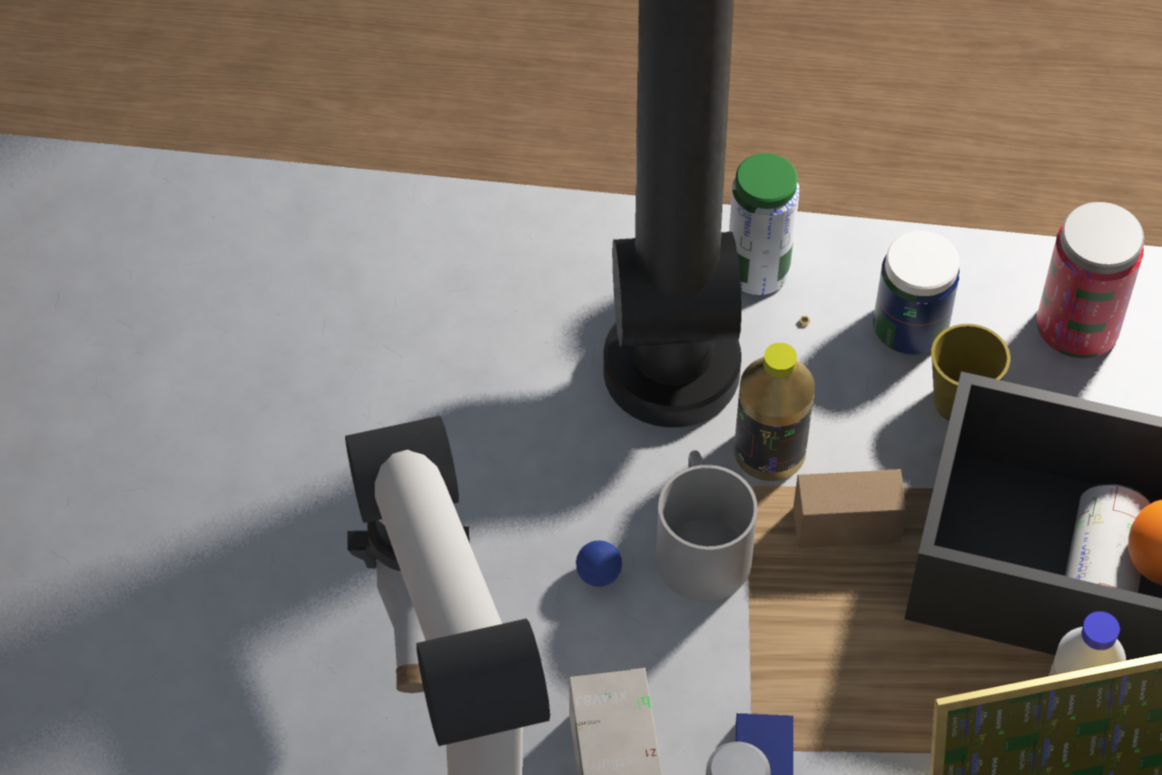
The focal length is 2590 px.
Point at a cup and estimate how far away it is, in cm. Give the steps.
Location: (965, 356)
Edge pixels: (933, 385), (998, 334)
Apparent size = √((998 − 933)² + (385 − 334)²) = 83 px
True size ≈ 8.2 cm
Depth = focal length × true size / apparent size = 2590 × 8.2 / 83 = 255.9 cm
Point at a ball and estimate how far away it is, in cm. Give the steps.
Location: (598, 563)
Edge pixels: (598, 540), (598, 586)
Apparent size = 586 − 540 = 46 px
True size ≈ 4.2 cm
Depth = focal length × true size / apparent size = 2590 × 4.2 / 46 = 236.5 cm
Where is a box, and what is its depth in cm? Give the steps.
Location: (849, 508)
Edge pixels: (793, 511), (905, 505)
Apparent size = √((905 − 793)² + (511 − 505)²) = 112 px
True size ≈ 10.2 cm
Depth = focal length × true size / apparent size = 2590 × 10.2 / 112 = 235.9 cm
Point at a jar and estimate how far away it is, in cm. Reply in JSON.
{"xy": [764, 220], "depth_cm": 247.1}
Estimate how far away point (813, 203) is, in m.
3.628
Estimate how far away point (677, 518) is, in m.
2.411
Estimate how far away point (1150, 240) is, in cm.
359.1
